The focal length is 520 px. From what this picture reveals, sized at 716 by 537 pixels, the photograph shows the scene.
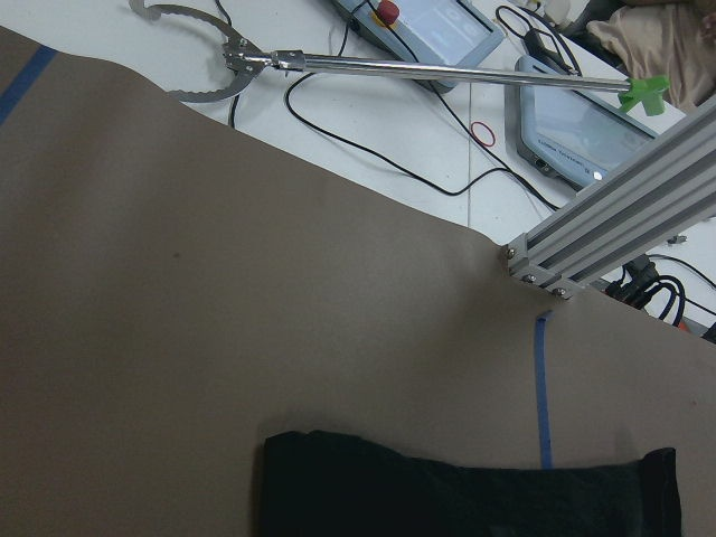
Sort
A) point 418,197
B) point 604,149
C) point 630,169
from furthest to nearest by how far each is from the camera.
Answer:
point 604,149
point 418,197
point 630,169

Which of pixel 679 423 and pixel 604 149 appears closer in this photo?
pixel 679 423

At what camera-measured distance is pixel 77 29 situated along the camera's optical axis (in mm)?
486

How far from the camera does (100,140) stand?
0.323 meters

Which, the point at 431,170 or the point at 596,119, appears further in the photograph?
the point at 596,119

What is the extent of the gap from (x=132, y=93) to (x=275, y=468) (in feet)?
0.845

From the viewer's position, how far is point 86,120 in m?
0.325

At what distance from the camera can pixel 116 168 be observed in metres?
0.319

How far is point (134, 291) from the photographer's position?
0.290m

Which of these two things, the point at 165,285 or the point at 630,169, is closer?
the point at 165,285

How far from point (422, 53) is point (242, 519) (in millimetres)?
606

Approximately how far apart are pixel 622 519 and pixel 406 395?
18.6cm

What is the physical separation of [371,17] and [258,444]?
0.571 m

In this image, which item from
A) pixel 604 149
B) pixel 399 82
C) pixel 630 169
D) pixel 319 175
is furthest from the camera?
pixel 604 149

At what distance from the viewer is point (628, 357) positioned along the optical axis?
45.8cm

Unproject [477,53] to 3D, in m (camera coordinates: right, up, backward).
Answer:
(0.170, 0.314, -0.747)

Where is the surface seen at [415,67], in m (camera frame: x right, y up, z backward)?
(0.069, 0.248, -0.634)

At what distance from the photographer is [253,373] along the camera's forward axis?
299 millimetres

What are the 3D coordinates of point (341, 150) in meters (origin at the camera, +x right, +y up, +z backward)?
(-0.019, 0.134, -0.574)

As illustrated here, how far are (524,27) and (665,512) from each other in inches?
32.90

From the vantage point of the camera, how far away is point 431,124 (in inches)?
26.48

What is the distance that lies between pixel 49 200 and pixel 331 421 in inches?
8.01

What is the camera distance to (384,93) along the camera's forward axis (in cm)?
65.7
